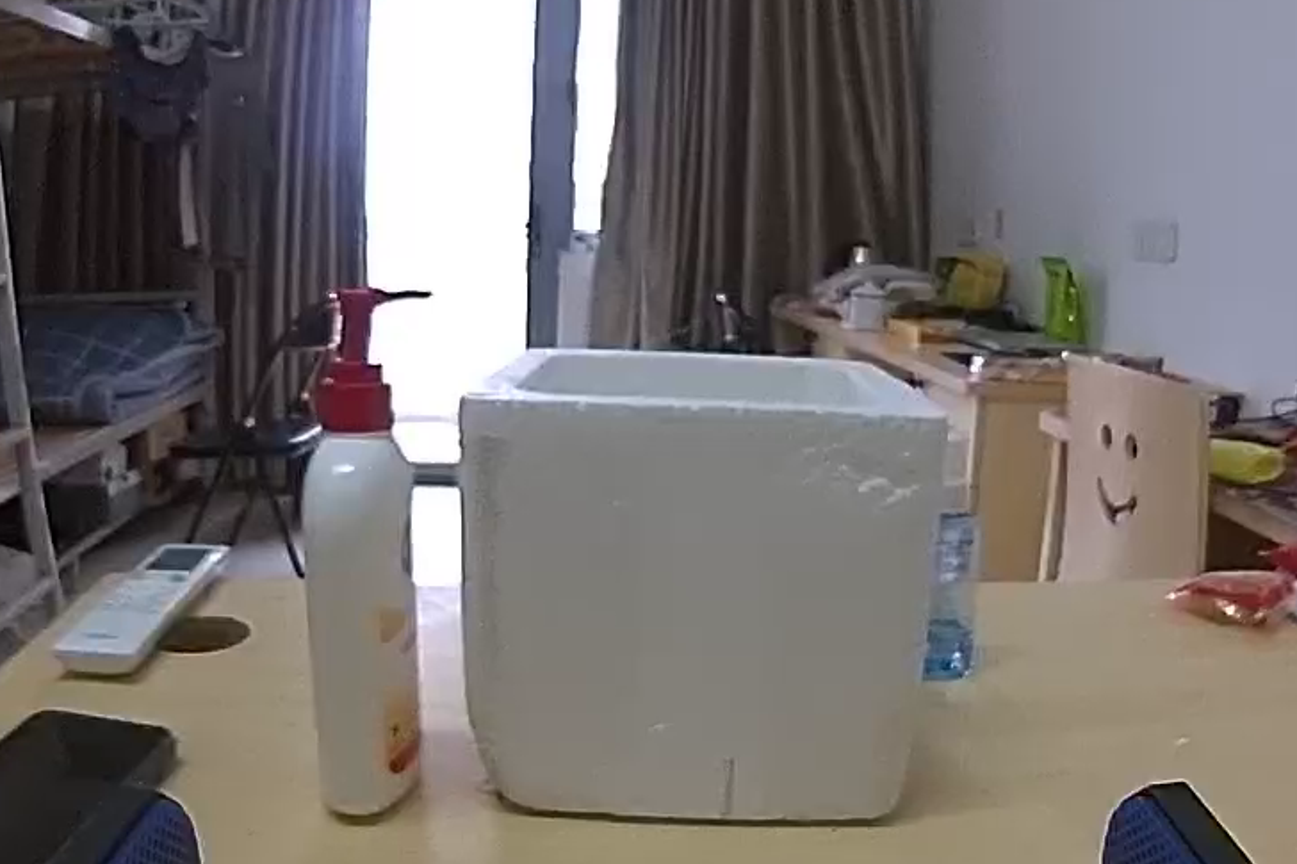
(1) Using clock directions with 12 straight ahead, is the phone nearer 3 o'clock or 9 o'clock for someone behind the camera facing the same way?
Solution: 9 o'clock
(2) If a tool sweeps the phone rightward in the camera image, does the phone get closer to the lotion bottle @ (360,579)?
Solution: Yes
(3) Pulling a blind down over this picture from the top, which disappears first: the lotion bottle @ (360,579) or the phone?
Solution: The lotion bottle
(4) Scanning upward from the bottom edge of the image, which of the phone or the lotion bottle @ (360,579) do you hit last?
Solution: The lotion bottle
